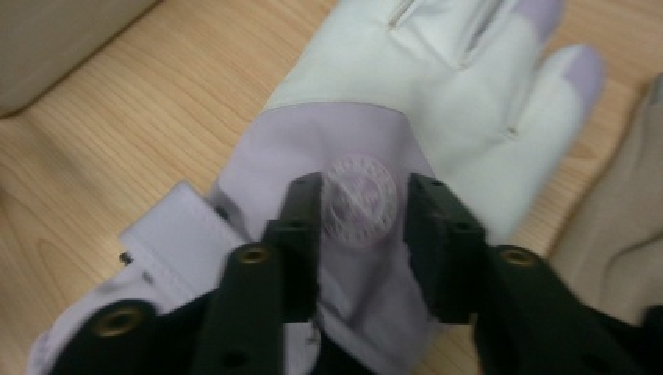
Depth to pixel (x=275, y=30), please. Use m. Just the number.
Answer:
0.229
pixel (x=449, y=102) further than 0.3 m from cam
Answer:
nope
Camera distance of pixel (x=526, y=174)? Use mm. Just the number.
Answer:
112
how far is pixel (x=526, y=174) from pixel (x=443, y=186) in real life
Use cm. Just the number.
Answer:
3.8
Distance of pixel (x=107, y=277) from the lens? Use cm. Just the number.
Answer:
17.7
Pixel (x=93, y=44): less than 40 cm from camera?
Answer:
yep
